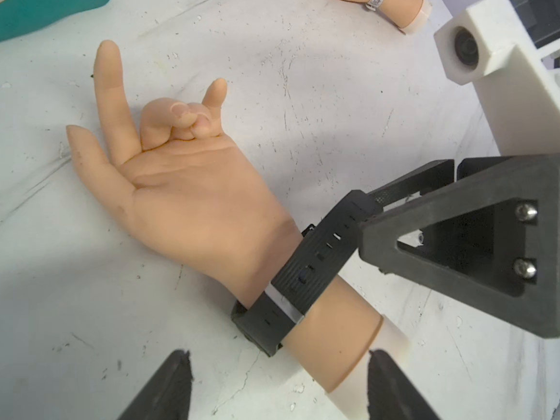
The lateral correction needed for the black watch is to the right.
The along-axis distance from the fingertips to the black watch works out to 6.5 cm.
